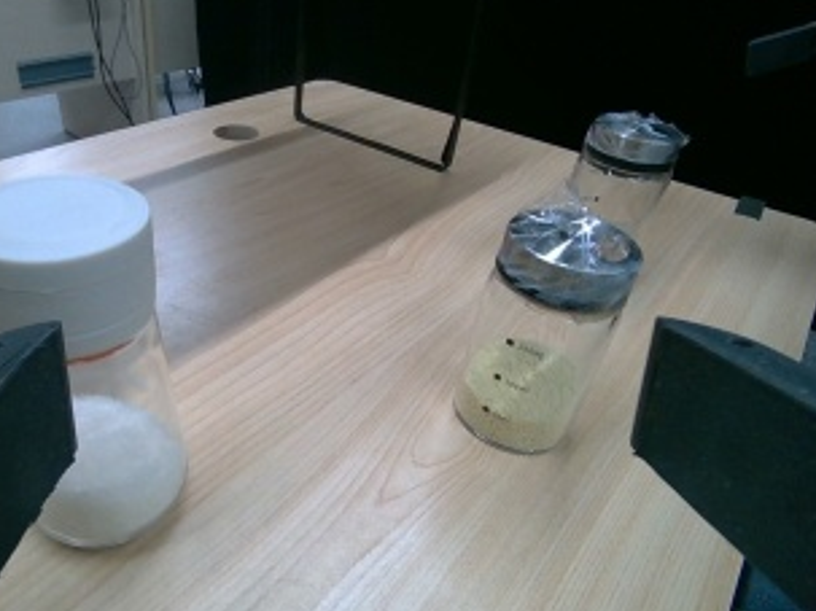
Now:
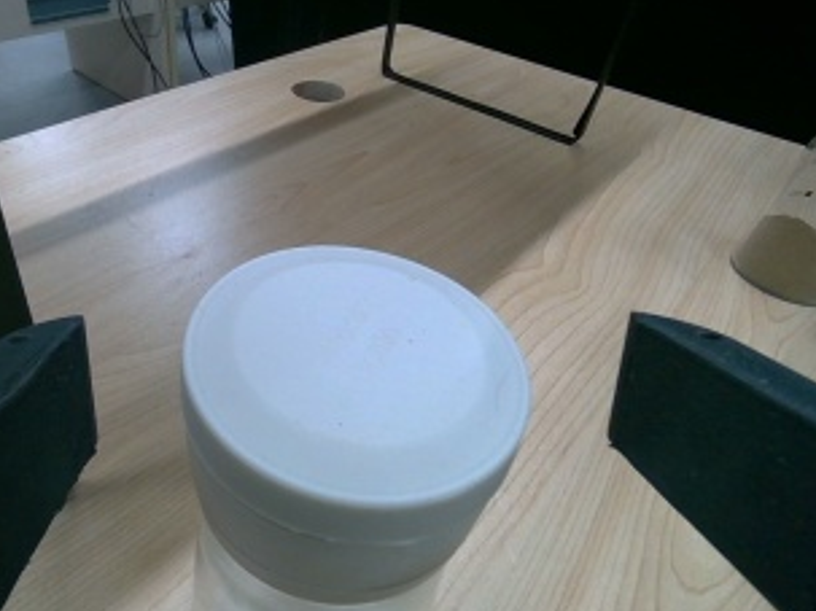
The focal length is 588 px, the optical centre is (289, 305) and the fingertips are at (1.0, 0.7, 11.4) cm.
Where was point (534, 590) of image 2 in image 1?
[298, 466]
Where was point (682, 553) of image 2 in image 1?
[423, 443]
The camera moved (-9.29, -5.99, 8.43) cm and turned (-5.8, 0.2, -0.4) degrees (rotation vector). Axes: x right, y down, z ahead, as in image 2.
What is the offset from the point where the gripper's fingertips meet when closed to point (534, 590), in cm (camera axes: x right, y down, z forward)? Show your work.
Match in image 1: (298, 466)
Lens distortion: small
Corrected for the turn = (298, 466) rotated by (5.8, -0.2, 0.4) degrees = (295, 404)
Shift in x = 295 − 534 = -239 px
Pixels from centre = 295 − 289 = 6 px
Depth = (focal length × move right − pixels from centre × move ahead) / shift = (588 × (-9.29) − 6 × 8.43) / (-239) = (-5462.52 − 50.58) / (-239) = -5513.1 / (-239) = 23.1 cm
Right of the camera = (x − centre x) × depth / focal length = (534 − 289) × 23.1 / 588 = 9.6 cm
Down from the camera = (y − centre y) × depth / focal length = (590 − 305) × 23.1 / 588 = 11.2 cm
From the fingertips = (right, down, depth) − fingertips = (9.6, 11.2, 23.1) − (1.0, 0.7, 11.4) = (8.6, 10.5, 11.7) cm
Between the fingers? no
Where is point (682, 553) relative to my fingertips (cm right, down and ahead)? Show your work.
Match in image 1: (423, 443)
Lens distortion: small
Corrected for the turn = (423, 443) rotated by (5.8, -0.2, 0.4) degrees = (418, 382)
Shift in x = 418 − 682 = -264 px
Pixels from centre = 418 − 289 = 129 px
Depth = (focal length × move right − pixels from centre × move ahead) / shift = (588 × (-9.29) − 129 × 8.43) / (-264) = (-5462.52 − 1087.47) / (-264) = -6549.99 / (-264) = 24.8 cm
Right of the camera ≈ 16.8 cm
Down from the camera ≈ 10.6 cm
From the fingertips = (right, down, depth) − fingertips = (16.8, 10.6, 24.8) − (1.0, 0.7, 11.4) = (15.8, 9.9, 13.4) cm
Between the fingers? no
